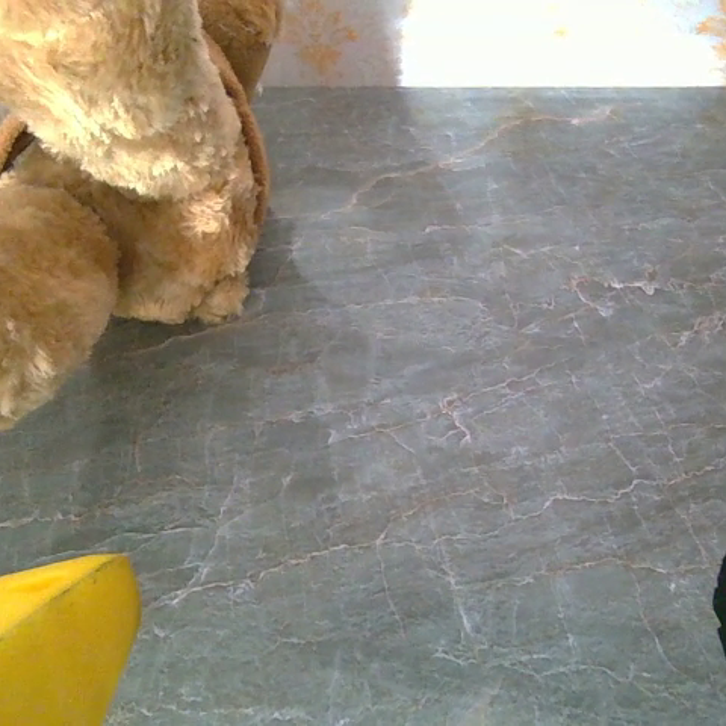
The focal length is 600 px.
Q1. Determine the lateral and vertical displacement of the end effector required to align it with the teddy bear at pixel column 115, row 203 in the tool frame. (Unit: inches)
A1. left by 4.3 in, up by 1.2 in

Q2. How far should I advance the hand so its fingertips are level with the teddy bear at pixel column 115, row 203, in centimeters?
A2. 14.5 cm

